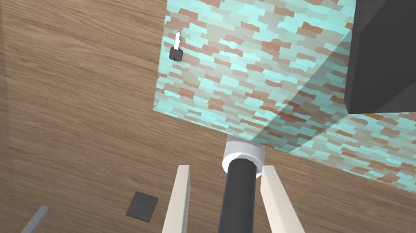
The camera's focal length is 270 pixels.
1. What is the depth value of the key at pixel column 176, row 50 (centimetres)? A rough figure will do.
44 cm
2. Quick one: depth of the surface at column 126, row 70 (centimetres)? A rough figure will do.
145 cm
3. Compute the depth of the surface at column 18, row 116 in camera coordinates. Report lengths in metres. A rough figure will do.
1.88 m
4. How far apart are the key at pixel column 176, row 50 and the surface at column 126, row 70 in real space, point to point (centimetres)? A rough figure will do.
109 cm
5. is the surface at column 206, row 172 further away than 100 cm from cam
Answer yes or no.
yes
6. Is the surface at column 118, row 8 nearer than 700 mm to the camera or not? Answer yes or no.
no
